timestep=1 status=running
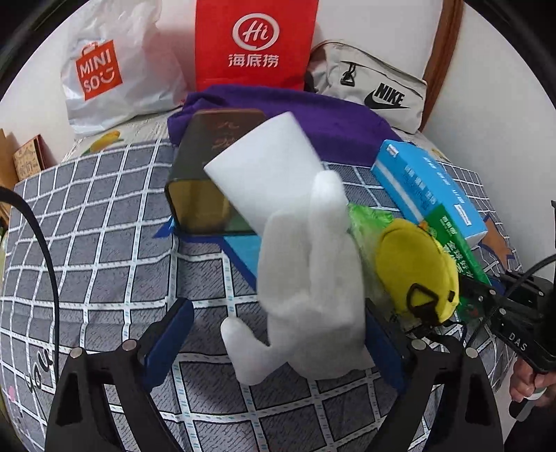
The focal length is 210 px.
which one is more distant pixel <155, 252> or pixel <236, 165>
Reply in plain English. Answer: Farther: pixel <155, 252>
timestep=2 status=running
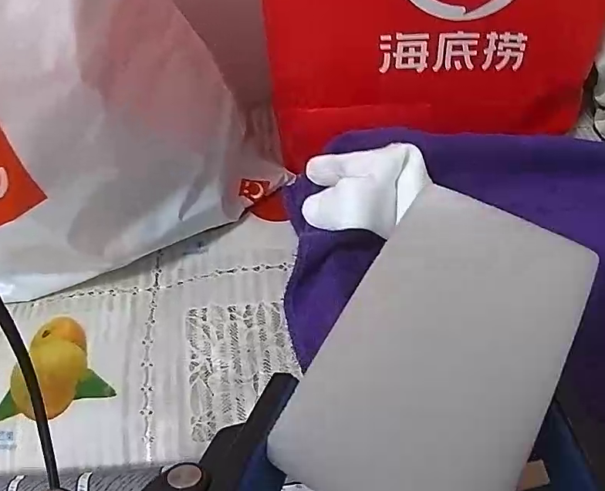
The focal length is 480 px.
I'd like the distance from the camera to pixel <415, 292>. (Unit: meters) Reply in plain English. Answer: It's about 0.103 m away.
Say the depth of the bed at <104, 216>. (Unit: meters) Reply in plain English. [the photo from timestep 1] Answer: Its depth is about 0.165 m.
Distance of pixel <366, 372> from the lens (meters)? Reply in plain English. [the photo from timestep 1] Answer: Approximately 0.120 m.
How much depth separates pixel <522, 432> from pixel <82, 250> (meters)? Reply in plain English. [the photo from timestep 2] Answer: 0.158 m, approximately.
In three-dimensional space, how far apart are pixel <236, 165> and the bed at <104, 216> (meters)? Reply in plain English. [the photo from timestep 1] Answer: Around 0.171 m.
